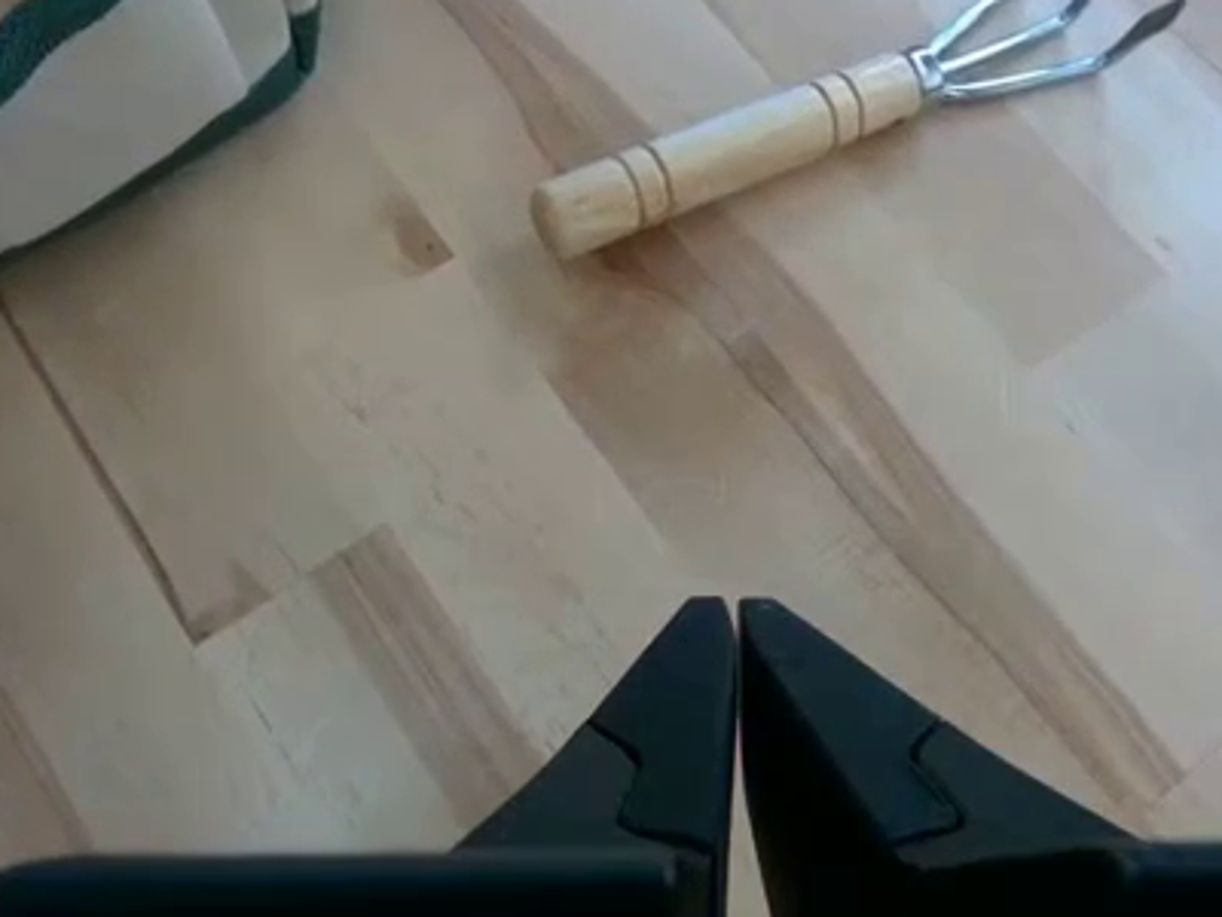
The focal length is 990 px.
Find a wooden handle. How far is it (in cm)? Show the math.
Pixel: (624, 194)
Edges: (714, 120), (742, 188)
Size in pixels = √((742 − 714)² + (188 − 120)²) = 74 px
Actual size ≈ 1.5 cm
Distance = focal length × actual size ÷ size in pixels = 990 × 1.5 ÷ 74 = 20.1 cm
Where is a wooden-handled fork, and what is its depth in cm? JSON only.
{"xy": [695, 166], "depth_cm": 20.6}
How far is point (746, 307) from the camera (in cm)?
21.7
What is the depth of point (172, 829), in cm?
18.1
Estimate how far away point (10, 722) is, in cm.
18.5
